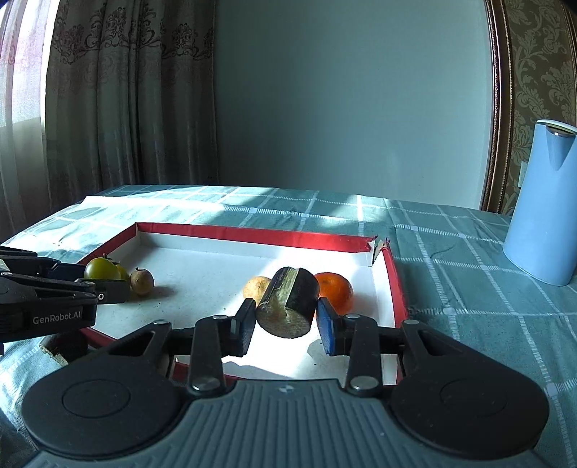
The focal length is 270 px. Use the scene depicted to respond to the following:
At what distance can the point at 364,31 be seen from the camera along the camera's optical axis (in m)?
0.771

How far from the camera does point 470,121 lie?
717 mm

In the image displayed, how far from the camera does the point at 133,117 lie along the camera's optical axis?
2.797 feet

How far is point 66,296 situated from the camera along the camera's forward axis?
0.105m

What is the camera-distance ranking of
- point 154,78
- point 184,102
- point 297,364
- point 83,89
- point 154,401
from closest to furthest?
point 154,401 → point 297,364 → point 83,89 → point 154,78 → point 184,102

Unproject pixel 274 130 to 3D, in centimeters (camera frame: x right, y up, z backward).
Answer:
(-5.3, 48.6, -111.5)

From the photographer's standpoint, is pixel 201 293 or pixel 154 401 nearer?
pixel 154 401

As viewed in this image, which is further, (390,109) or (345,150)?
(345,150)

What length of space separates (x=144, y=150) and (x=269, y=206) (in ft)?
2.486

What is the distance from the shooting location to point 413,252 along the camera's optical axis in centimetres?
33.0

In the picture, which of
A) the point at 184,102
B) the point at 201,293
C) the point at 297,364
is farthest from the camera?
the point at 184,102

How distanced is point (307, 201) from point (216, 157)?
3.082 feet

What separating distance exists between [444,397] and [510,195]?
0.958 m

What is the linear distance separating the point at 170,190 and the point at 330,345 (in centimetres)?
60.9

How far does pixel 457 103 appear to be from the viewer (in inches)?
28.27

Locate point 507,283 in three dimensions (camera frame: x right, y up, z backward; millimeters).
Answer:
(284, -55, -257)

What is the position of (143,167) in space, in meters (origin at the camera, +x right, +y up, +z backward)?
(-0.581, 0.299, -0.958)

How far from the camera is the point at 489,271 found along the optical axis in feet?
0.928

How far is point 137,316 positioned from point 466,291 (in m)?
0.338

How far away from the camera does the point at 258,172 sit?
1.232 meters

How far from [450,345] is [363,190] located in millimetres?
1033

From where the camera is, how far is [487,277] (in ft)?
0.891

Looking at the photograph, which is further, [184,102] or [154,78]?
[184,102]
